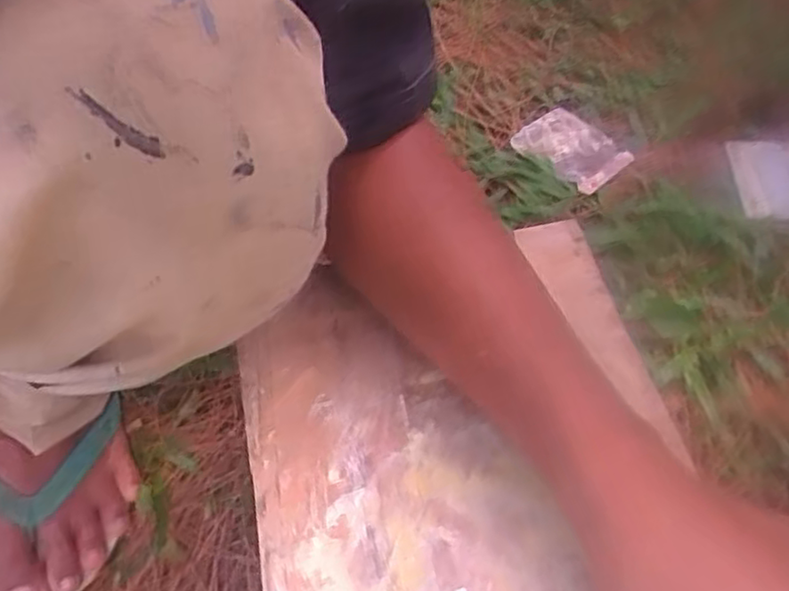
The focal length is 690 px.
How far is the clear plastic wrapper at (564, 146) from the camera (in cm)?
70.8
